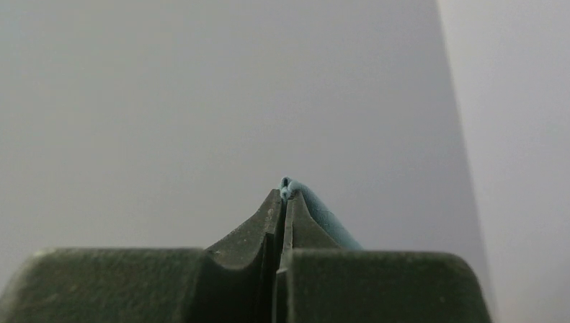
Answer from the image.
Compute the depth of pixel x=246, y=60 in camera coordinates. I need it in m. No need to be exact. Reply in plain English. Seen from the camera, pixel x=246, y=60 lies at a depth of 0.39 metres.
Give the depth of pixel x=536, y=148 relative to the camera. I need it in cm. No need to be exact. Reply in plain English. In this image, the depth of pixel x=536, y=148 is roughly 30 centimetres.
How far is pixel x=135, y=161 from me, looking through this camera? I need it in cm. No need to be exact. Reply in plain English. The distance between the lens and pixel x=135, y=161 is 43 centimetres.
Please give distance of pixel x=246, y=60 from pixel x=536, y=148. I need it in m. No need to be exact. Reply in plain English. Straight-line distance, pixel x=246, y=60 to pixel x=536, y=148: 0.34 metres.
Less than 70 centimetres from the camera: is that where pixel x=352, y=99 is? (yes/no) yes
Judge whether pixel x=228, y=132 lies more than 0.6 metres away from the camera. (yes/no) no
